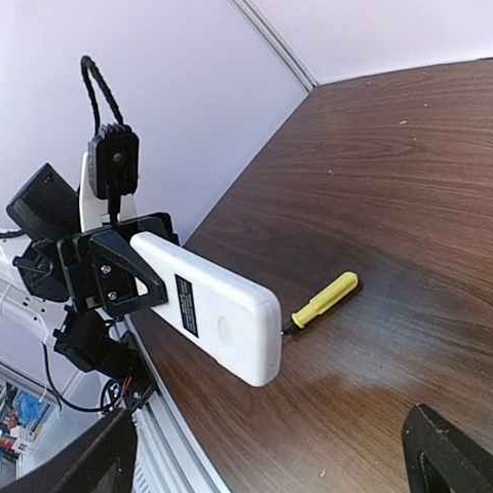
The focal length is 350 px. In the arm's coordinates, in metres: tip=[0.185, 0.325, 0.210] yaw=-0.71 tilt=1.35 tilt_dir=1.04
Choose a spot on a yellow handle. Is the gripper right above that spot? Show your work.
Yellow handle: at (345, 282)
Going straight down, the gripper lands at: (441, 480)
Offset right in the picture ≈ -0.038 m
Offset up in the picture ≈ 0.214 m
Picture right, in the arm's axes = (cos(yaw), sin(yaw)) = (cos(-0.71), sin(-0.71)) = (0.758, -0.652)
Picture up, in the arm's axes = (-sin(yaw), cos(yaw)) = (0.652, 0.758)
Move = offset right · picture right + offset up · picture up = -0.038 · (0.758, -0.652) + 0.214 · (0.652, 0.758) = (0.111, 0.187) m
New position = tip + move = (0.185, 0.325) + (0.111, 0.187) = (0.296, 0.512) m
Distance to move = √(0.111² + 0.187²) = 0.217 m
Lined up (within 0.02 m)? 0.217 ≥ 0.02, so no
